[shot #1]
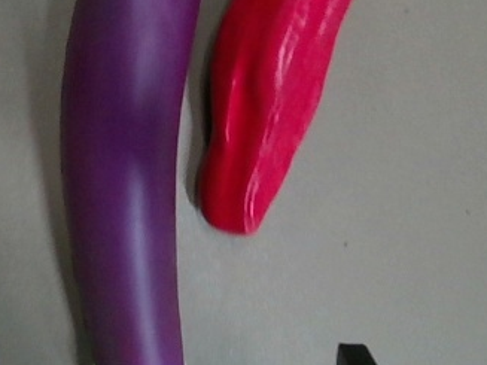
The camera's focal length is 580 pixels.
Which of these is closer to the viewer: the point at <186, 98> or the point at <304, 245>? the point at <186, 98>
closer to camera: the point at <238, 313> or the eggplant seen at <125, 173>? the eggplant seen at <125, 173>
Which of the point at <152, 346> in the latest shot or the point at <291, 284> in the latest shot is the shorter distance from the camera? the point at <152, 346> in the latest shot
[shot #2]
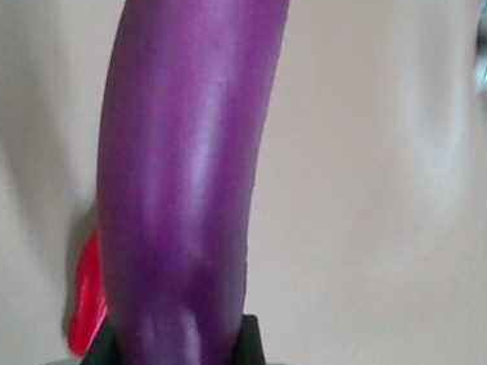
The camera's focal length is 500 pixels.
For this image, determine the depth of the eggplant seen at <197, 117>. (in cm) ~11.5cm
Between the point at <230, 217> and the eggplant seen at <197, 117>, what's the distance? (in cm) ~3.0cm
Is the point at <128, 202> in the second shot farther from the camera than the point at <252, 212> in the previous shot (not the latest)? nope
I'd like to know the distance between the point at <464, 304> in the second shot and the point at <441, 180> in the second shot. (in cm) ~13.5cm
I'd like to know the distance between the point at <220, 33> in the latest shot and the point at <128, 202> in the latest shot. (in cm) ~4.6cm
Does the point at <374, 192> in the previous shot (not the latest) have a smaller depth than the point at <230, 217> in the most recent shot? nope
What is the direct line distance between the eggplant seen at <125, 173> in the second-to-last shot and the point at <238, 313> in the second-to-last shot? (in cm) ~10.7cm
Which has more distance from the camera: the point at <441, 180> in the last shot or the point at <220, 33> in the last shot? the point at <441, 180> in the last shot
